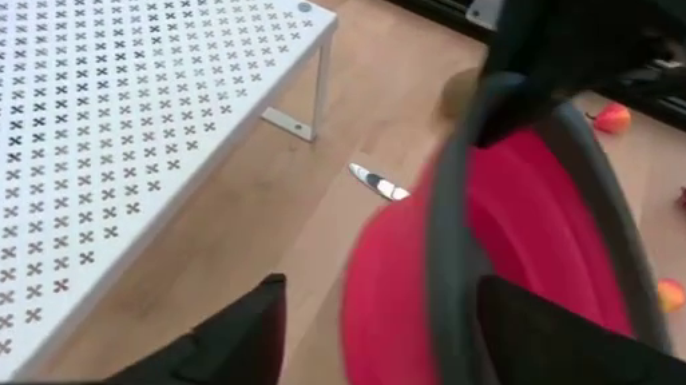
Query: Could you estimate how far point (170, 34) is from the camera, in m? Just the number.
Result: 0.291
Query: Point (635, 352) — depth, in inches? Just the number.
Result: 2.6
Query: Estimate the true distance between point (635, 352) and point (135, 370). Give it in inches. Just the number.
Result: 3.0
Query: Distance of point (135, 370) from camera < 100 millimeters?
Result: yes
